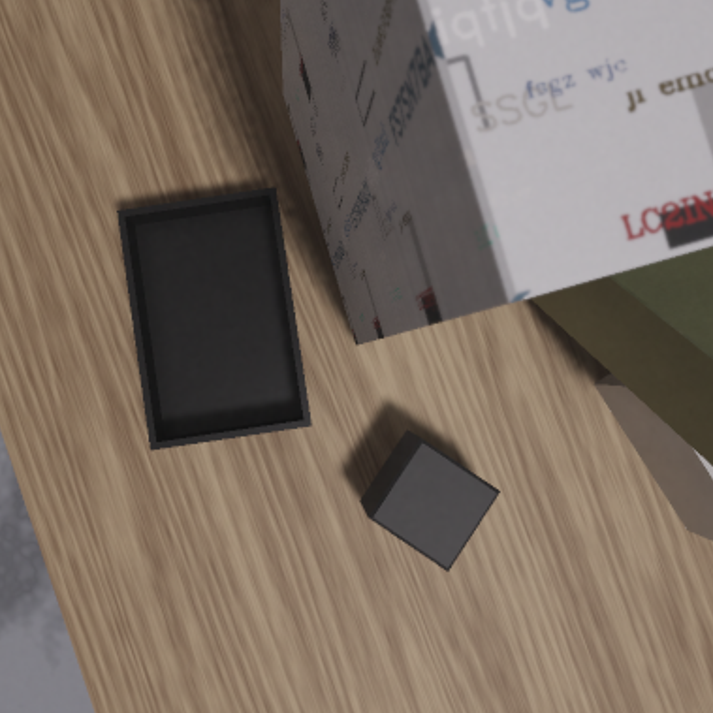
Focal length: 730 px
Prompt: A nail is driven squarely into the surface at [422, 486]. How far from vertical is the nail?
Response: 0 deg

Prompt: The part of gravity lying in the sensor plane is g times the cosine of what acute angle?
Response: 85 deg

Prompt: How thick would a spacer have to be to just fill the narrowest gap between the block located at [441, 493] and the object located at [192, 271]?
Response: 30 millimeters

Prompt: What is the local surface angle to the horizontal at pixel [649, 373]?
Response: 90 deg

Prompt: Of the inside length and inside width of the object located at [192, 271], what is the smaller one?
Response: 50 millimeters

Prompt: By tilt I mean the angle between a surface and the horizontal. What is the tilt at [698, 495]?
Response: 90 deg

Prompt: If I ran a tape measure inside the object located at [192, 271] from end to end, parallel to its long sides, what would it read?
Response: 77 millimeters

